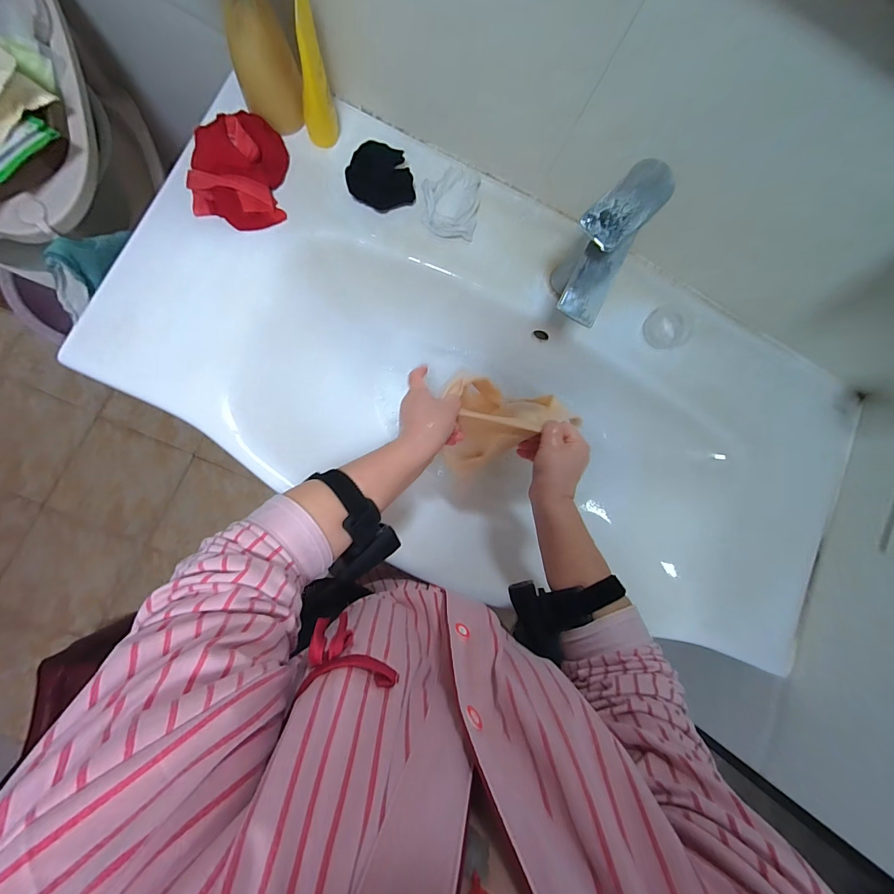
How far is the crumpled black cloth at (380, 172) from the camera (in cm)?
48.5
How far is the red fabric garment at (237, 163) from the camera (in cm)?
45.2
